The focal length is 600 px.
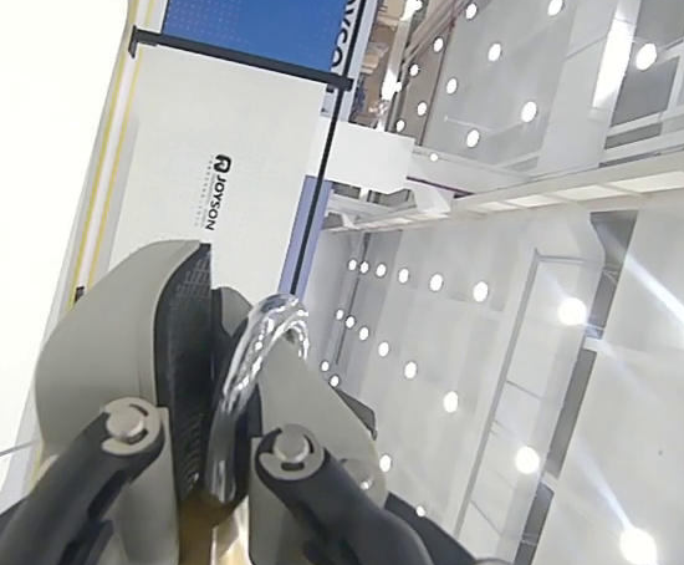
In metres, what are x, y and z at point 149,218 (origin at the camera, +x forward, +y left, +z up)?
(3.062, 1.012, 0.344)

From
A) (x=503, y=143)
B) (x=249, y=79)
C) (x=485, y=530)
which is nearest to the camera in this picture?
(x=249, y=79)

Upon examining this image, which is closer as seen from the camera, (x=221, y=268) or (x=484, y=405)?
(x=221, y=268)

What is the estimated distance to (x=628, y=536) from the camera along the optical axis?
471.8cm

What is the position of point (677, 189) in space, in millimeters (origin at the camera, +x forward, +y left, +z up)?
(5025, -2534, 703)

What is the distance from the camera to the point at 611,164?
534.5 cm

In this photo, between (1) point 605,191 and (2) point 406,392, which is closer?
(1) point 605,191

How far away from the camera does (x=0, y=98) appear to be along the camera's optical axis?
0.38 m

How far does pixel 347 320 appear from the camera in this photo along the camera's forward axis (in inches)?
296.21

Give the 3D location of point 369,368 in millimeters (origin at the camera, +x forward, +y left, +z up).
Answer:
(7616, -339, -1080)

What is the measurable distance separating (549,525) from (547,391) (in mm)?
1140

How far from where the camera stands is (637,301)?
16.742ft

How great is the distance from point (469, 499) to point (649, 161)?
3.43 m

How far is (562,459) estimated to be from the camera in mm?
5379

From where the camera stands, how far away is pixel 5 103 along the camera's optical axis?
38.7cm

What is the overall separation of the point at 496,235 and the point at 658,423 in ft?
7.88

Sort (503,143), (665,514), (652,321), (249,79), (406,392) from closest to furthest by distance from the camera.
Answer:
(249,79)
(665,514)
(652,321)
(503,143)
(406,392)

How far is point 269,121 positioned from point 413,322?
14.989 ft

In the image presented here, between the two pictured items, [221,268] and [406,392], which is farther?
[406,392]

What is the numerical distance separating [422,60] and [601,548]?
527.7 cm

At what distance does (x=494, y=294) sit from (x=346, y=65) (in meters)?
3.76

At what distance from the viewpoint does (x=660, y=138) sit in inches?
196.47

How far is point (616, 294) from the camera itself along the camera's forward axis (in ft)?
17.32
